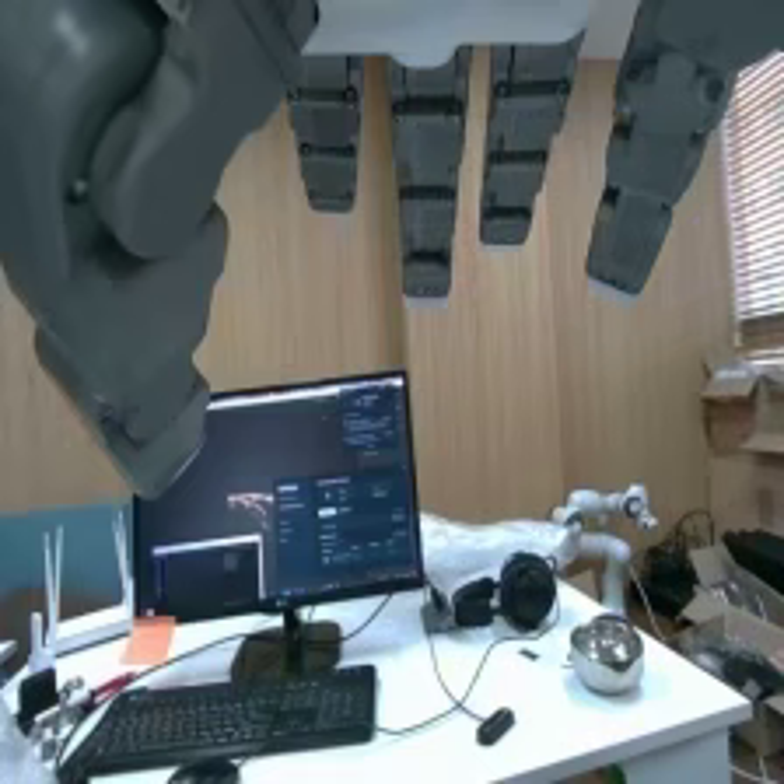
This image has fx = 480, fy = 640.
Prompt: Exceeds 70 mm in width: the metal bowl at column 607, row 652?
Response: yes

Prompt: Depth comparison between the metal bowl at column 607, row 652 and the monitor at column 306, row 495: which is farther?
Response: monitor

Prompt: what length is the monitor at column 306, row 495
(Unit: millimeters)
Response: 543

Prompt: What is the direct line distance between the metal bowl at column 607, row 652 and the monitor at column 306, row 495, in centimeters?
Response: 57.0

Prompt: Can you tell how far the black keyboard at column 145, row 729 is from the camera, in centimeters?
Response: 73.9

